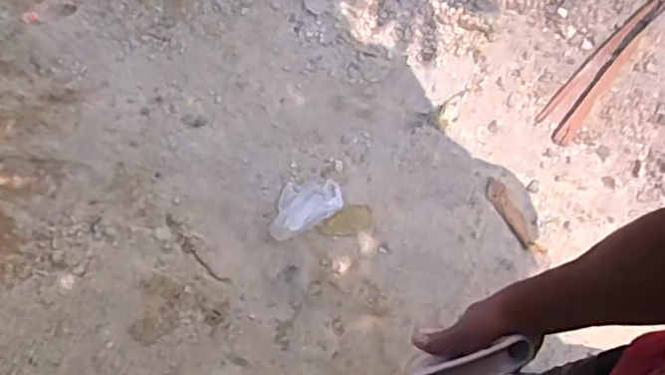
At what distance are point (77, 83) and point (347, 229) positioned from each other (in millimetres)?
790

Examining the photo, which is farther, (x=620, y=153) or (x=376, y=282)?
(x=620, y=153)

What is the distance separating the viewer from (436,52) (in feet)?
5.50

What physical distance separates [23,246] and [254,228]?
52.8 cm

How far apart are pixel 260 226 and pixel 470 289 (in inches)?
20.45

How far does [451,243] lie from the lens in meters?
1.55

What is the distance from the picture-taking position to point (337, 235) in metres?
1.51

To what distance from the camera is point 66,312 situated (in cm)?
139.1

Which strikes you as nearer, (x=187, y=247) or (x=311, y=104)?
(x=187, y=247)

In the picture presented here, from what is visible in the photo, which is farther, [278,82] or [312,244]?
[278,82]

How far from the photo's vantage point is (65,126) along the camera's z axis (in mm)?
1586

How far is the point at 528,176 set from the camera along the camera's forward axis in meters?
1.62

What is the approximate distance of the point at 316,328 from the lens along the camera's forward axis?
145.2 centimetres

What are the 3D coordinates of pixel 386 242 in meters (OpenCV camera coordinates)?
(0.130, 0.133, 1.529)

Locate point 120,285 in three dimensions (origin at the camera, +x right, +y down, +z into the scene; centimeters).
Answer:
(-47.6, 22.1, 143.2)

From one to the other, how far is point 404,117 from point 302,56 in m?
0.32

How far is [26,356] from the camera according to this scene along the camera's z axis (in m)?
1.33

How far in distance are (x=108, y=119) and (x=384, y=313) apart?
2.768 ft

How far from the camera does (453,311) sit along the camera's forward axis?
1478mm

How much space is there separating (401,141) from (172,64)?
0.63 m

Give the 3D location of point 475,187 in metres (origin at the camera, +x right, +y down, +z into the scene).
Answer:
(0.359, 0.001, 1.596)
